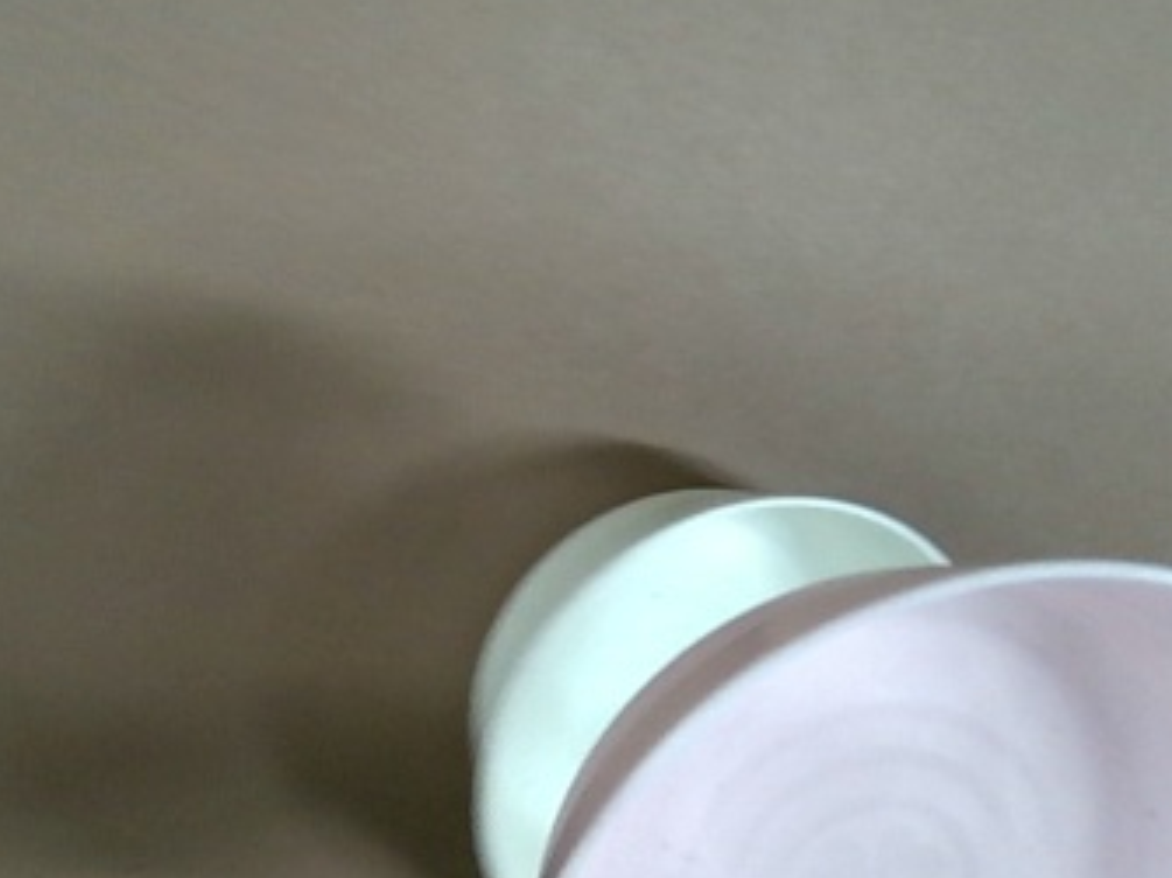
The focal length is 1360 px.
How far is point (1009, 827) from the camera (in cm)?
18.2
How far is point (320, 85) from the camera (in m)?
0.245
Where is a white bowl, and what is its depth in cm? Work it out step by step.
Pixel: (645, 578)
Endpoints: (474, 799), (813, 497)
Span in the image = sqrt((813 - 474)**2 + (799 - 497)**2) = 454 px
Real span ~ 9.3 cm
Distance = focal length * real span / span in the image = 1360 * 9.3 / 454 = 27.9 cm
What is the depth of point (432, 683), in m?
0.292
